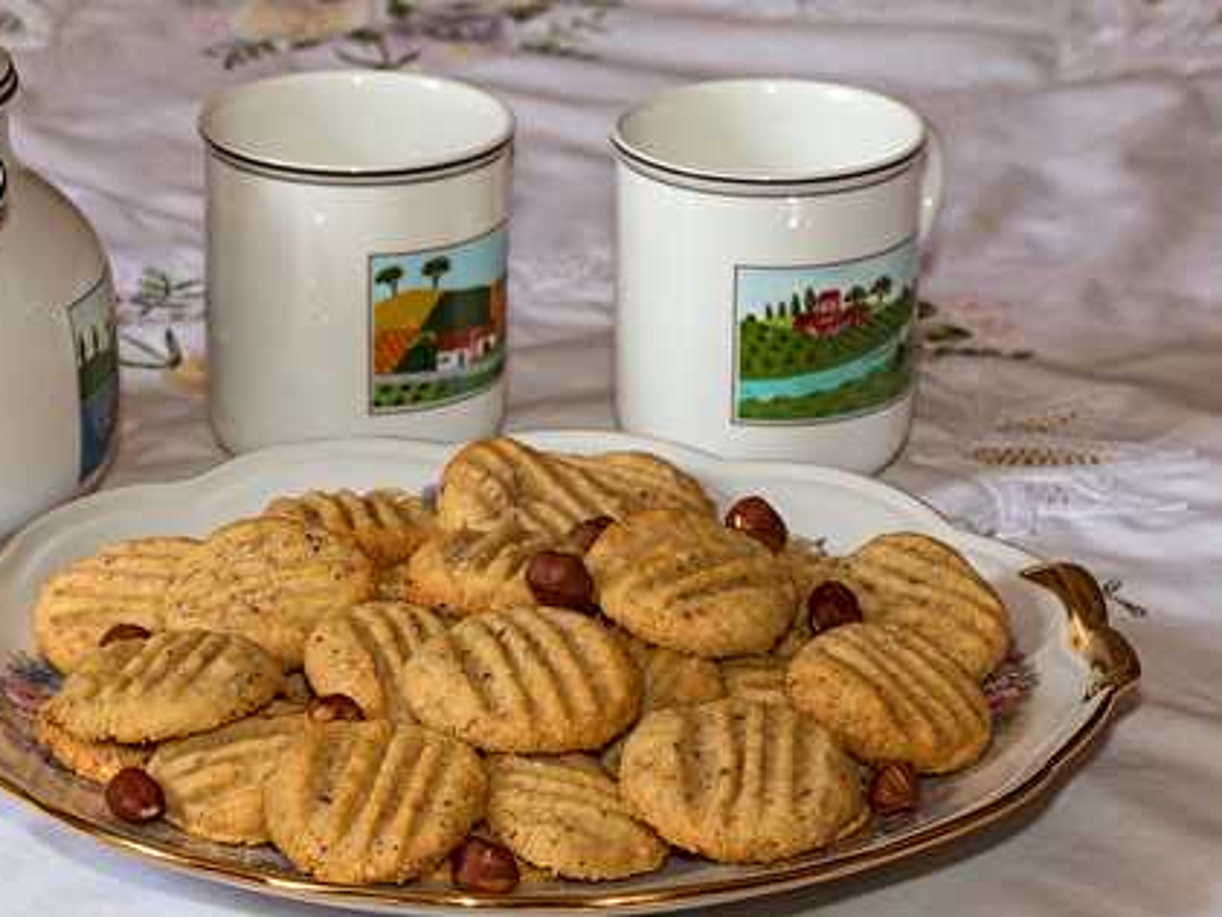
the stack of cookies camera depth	97.8 centimeters
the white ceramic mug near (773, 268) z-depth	114.6 centimeters
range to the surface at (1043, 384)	126.0 centimeters
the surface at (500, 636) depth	99.1 centimeters
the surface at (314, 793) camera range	95.0 centimeters
